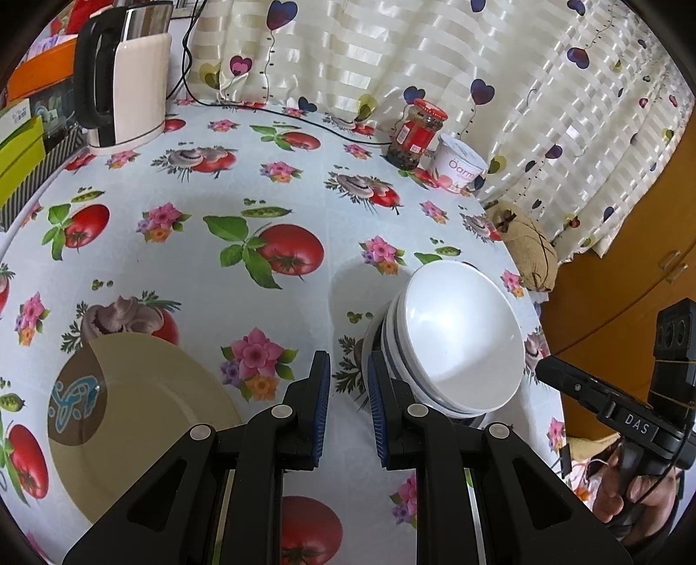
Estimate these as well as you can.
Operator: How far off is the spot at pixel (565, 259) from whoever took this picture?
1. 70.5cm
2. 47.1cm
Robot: 1
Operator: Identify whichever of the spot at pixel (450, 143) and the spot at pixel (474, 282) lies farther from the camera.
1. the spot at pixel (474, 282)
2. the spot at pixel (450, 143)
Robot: 2
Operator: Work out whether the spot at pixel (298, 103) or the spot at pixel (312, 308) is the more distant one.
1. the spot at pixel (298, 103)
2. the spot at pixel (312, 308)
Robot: 1
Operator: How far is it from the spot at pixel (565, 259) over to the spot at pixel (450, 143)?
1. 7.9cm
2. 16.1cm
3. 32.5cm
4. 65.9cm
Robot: 4
